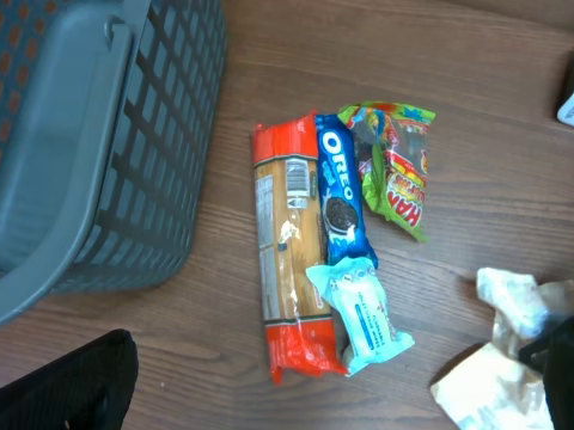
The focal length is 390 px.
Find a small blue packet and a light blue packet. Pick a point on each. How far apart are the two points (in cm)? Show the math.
Small blue packet: pixel (339, 183), depth ≈ 44.9 cm
Light blue packet: pixel (347, 282), depth ≈ 40.6 cm
Difference across the image ≈ 10.7 cm
Depth difference = 44.9 − 40.6 = 4.3 cm
Total distance = √(difference across the image² + depth difference²) = √(10.7² + 4.3²) = 11.5 cm
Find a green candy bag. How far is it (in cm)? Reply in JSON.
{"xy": [389, 126], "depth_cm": 43.3}
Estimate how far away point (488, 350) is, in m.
0.425
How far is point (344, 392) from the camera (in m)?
0.426
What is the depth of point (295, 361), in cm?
38.7
